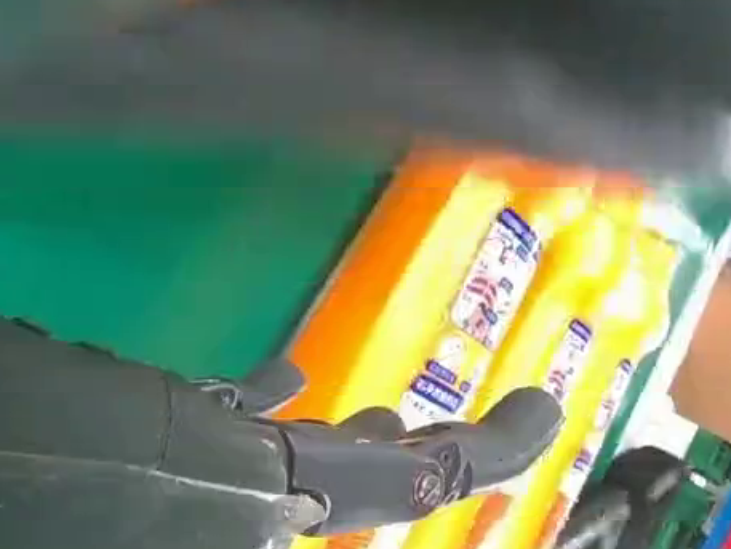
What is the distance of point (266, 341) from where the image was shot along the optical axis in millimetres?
316

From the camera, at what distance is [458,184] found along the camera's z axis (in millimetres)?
284

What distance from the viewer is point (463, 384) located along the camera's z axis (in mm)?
297

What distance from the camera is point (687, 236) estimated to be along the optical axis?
28.91 inches

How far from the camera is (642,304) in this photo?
0.468 m

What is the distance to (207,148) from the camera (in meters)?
0.246

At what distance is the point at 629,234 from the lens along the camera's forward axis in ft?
1.347

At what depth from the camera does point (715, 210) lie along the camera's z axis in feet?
2.589
